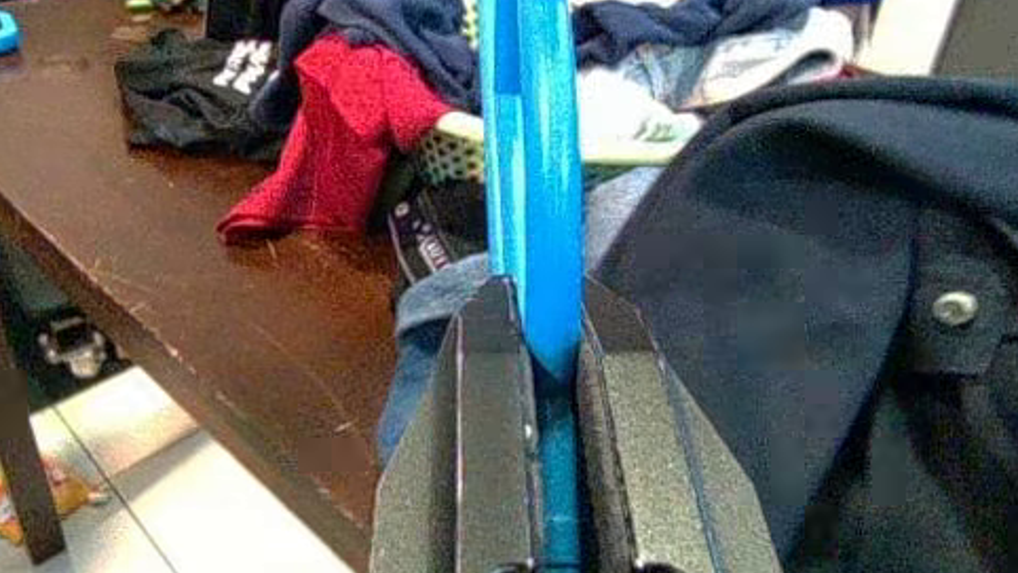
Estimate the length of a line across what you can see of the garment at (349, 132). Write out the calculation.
True span ~ 12.4 cm
Edges: (305, 227), (387, 51)
Span in pixels = sqrt((387 - 305)**2 + (227 - 51)**2) = 194 px
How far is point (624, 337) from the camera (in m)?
0.088
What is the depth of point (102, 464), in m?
1.226
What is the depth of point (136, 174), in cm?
59.6
